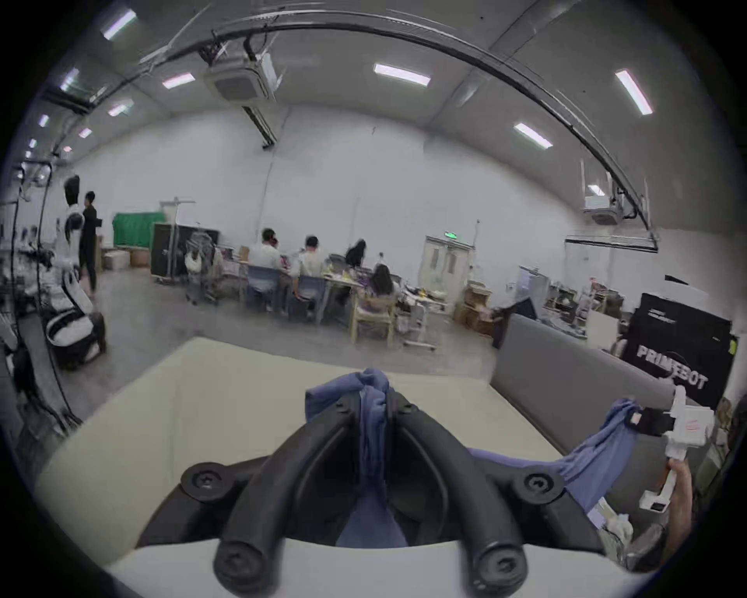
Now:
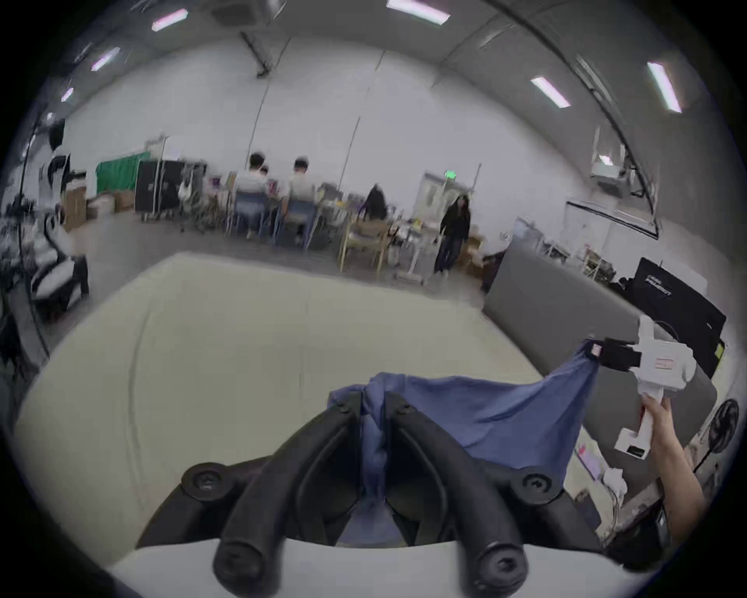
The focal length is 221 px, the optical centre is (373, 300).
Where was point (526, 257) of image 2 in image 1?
[529, 328]
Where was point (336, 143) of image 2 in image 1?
[341, 214]
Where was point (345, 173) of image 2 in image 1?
[351, 241]
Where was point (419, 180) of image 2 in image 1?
[423, 244]
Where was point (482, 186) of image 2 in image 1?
[482, 242]
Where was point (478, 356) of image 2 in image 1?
[484, 435]
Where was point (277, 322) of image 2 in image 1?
[297, 420]
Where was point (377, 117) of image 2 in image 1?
[377, 186]
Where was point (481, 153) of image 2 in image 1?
[478, 210]
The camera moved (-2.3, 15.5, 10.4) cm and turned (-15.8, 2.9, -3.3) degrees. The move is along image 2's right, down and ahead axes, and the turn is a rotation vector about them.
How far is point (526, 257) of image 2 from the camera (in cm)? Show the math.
Match in image 1: (529, 328)
Lens distortion: too large to triangulate
Depth by eye: about 108.5 cm
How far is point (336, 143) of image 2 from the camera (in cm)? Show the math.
Match in image 1: (341, 214)
Lens distortion: too large to triangulate
Depth by eye: about 457.5 cm
